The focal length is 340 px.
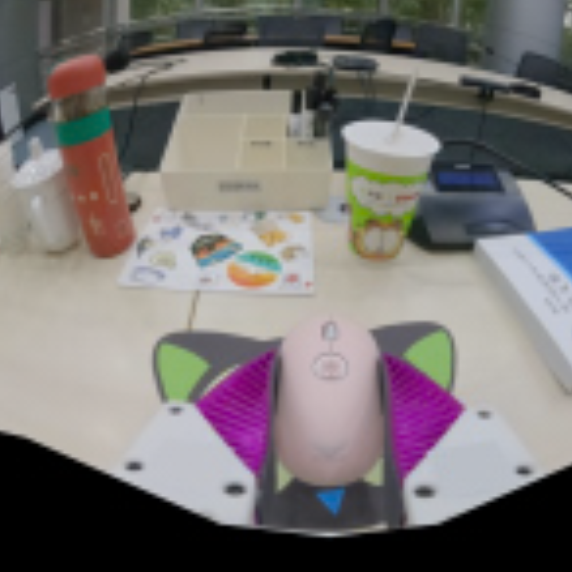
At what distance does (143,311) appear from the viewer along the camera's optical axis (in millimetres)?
312

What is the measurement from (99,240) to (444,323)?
0.371 m

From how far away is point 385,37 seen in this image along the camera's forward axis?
2.056 meters

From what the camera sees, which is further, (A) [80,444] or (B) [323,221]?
(B) [323,221]

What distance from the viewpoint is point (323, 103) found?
387 millimetres

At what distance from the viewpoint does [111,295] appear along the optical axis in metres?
0.325

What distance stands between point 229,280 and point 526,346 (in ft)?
0.986

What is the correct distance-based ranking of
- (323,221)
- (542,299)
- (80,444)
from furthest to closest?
1. (323,221)
2. (542,299)
3. (80,444)

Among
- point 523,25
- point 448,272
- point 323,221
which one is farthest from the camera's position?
point 523,25

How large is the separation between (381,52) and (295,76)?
1.578 m

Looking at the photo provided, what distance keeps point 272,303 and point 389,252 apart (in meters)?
0.129

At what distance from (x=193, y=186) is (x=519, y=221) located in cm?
42.6

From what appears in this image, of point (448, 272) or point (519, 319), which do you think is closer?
point (519, 319)

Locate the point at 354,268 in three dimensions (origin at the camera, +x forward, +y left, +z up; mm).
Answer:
(355, -71, 18)

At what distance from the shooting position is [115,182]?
0.325 meters

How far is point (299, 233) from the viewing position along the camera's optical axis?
39.6cm

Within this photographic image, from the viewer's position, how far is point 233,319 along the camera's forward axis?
0.307m

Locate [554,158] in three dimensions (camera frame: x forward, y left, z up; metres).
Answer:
(1.720, -1.862, 0.816)

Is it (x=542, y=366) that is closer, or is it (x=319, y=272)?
(x=542, y=366)

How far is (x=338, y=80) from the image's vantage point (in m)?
1.227

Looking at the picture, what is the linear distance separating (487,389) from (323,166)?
320 mm

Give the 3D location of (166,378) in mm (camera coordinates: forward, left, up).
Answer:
(259, 97, -77)

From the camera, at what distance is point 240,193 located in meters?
0.415
